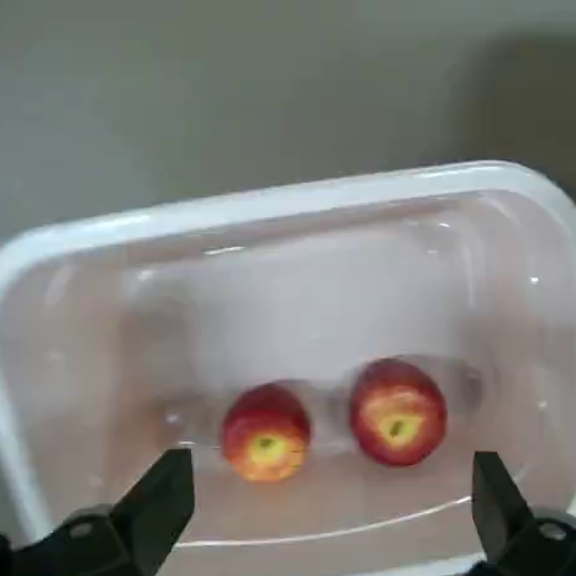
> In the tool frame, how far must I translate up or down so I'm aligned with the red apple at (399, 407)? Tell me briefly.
Move 5.2 cm down.
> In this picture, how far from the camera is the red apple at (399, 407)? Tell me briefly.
The depth is 35.5 cm.
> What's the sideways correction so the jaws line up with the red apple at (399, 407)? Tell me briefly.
Estimate: 3.3 cm to the right.
